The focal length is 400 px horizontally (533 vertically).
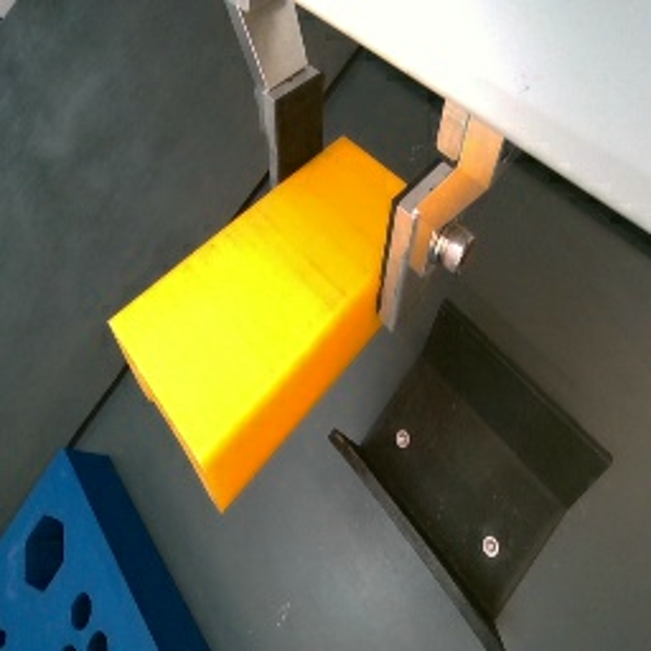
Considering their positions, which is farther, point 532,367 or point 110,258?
point 110,258

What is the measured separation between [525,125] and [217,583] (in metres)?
0.33

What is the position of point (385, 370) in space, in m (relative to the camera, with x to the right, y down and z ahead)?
(0.053, 0.025, 0.316)

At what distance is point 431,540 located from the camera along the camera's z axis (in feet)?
0.85

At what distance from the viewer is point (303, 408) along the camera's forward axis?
0.421 feet

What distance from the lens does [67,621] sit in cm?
29.2

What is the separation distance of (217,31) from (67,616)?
0.38 meters

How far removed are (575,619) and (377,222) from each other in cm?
23.4

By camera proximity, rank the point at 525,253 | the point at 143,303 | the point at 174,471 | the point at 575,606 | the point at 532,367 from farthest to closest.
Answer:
the point at 174,471
the point at 525,253
the point at 532,367
the point at 575,606
the point at 143,303

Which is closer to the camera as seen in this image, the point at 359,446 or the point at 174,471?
the point at 359,446

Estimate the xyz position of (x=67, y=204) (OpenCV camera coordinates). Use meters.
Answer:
(-0.221, -0.082, 0.349)

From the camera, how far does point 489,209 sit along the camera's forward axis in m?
0.32

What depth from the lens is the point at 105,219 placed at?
1.180 ft

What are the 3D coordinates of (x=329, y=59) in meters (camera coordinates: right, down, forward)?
(0.011, -0.198, 0.389)

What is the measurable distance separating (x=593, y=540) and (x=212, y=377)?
0.26 metres

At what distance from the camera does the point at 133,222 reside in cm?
36.7

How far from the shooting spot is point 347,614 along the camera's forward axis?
0.922ft

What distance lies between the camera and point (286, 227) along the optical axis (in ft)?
0.45

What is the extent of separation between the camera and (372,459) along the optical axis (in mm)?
295

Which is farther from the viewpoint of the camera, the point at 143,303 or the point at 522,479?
the point at 522,479

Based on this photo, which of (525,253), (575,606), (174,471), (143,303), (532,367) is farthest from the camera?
(174,471)

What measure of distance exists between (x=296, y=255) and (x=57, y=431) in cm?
36.3

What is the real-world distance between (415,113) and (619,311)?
0.21 metres
